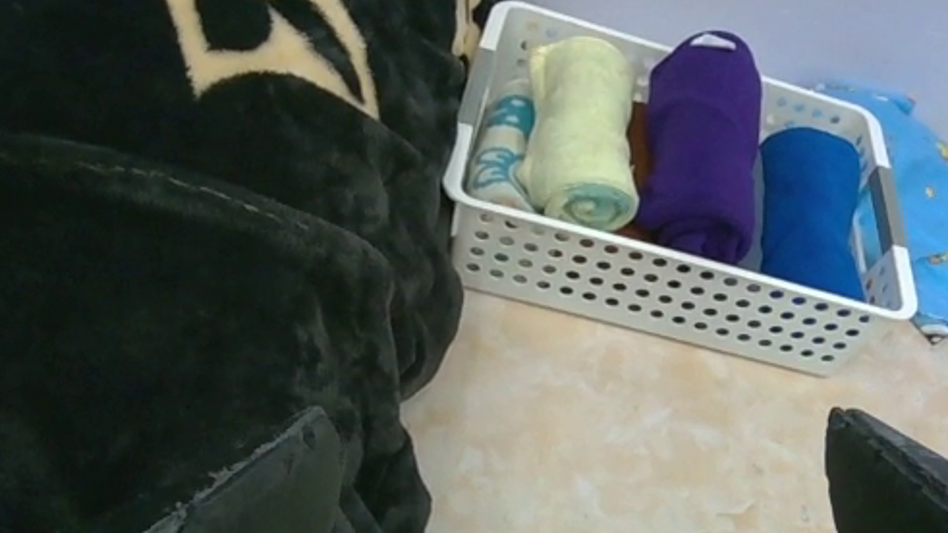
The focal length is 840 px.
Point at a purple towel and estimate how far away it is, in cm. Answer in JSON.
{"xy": [696, 215], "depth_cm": 47.6}
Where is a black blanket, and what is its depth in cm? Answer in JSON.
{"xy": [109, 60], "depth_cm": 28.2}
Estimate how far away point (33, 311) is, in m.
0.236
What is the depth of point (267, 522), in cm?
11.3
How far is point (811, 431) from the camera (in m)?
0.537
